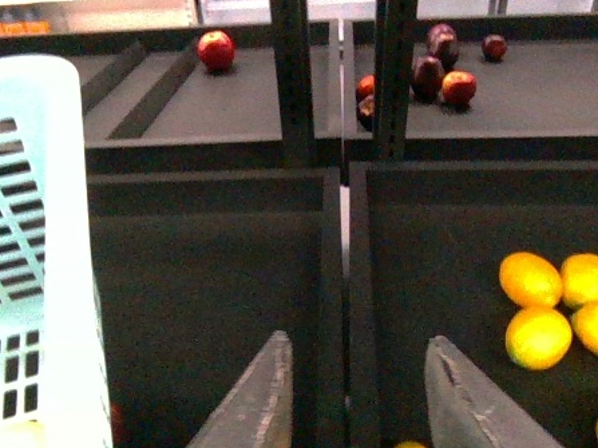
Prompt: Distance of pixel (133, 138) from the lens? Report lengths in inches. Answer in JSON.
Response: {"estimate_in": 43.8}

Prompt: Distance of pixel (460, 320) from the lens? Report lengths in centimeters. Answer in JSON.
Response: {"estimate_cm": 66.9}

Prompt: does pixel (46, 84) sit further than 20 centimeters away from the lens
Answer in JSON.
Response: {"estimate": true}

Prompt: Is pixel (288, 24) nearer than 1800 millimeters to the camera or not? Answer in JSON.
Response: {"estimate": true}

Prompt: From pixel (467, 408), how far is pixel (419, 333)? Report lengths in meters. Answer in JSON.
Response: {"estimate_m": 0.602}

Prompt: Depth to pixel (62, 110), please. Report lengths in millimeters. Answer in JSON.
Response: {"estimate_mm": 298}

